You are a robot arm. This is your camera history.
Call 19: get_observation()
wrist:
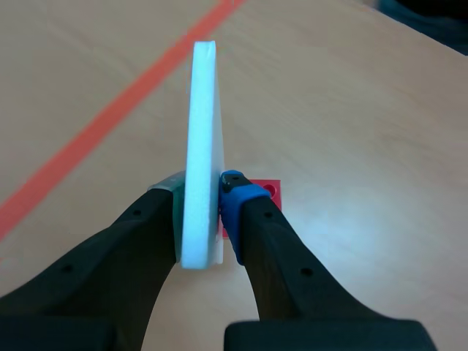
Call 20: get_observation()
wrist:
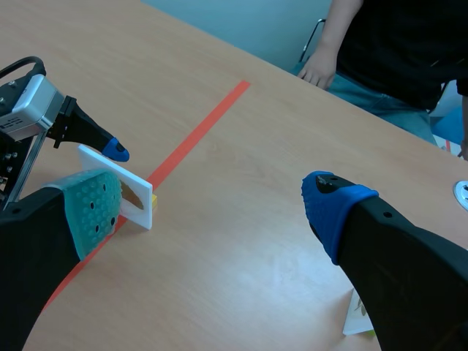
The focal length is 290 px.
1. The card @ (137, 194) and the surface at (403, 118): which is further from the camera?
the surface at (403, 118)
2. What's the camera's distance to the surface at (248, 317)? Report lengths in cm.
around 32.3cm
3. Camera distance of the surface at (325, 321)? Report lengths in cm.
around 33.6cm
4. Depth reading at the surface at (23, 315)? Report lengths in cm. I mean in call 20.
around 7.9cm
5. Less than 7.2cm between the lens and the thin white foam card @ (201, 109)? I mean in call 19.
no
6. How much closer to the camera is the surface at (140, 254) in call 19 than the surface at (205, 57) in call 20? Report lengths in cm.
50.3cm
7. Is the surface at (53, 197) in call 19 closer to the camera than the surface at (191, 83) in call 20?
yes
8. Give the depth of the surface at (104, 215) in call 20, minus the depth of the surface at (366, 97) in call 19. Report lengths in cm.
-18.0cm
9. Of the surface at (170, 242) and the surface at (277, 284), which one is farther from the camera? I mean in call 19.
the surface at (170, 242)
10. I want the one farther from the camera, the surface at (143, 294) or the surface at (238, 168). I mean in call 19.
the surface at (238, 168)
